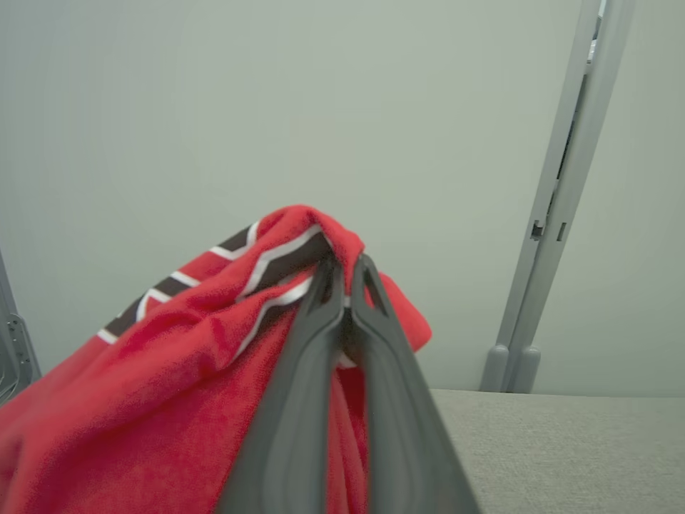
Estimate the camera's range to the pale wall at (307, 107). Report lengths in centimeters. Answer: 51.1 cm.
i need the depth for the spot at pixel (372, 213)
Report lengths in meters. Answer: 0.572 m.
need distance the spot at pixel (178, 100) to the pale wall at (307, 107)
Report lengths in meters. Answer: 0.192 m.
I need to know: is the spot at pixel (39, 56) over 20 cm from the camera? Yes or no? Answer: Yes.
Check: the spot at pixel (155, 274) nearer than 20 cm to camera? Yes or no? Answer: No.
